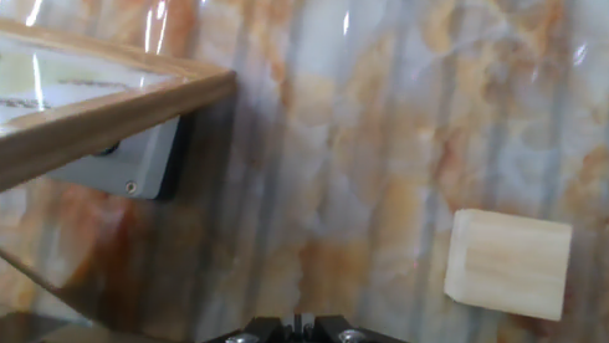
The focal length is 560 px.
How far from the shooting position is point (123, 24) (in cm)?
43.5

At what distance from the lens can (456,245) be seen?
378 mm

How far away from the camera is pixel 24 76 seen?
1.015ft

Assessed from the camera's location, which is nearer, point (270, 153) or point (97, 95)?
point (97, 95)

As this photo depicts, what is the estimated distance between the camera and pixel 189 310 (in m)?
0.410

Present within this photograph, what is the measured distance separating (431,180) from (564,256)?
0.103m

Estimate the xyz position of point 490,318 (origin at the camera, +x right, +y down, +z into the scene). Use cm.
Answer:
(13.1, 10.4, 39.6)

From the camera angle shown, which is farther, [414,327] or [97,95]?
[414,327]

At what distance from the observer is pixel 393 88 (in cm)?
41.5

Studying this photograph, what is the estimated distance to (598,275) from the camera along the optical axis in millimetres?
393

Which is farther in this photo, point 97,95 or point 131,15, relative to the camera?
point 131,15

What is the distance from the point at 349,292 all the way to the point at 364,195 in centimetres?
7.1

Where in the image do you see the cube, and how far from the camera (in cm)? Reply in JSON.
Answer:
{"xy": [508, 265], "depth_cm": 34.2}

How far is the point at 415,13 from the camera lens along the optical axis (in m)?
0.420

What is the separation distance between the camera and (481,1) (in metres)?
0.418

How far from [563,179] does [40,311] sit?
0.392 meters

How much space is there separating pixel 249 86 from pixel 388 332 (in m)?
0.207

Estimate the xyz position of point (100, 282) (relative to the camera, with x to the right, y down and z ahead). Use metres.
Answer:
(-0.151, 0.082, 0.417)
